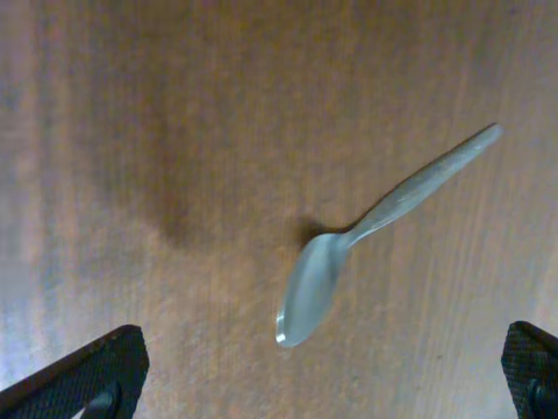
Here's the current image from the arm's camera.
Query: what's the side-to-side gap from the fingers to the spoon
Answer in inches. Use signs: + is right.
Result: -0.2
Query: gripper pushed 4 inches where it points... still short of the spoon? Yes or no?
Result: No.
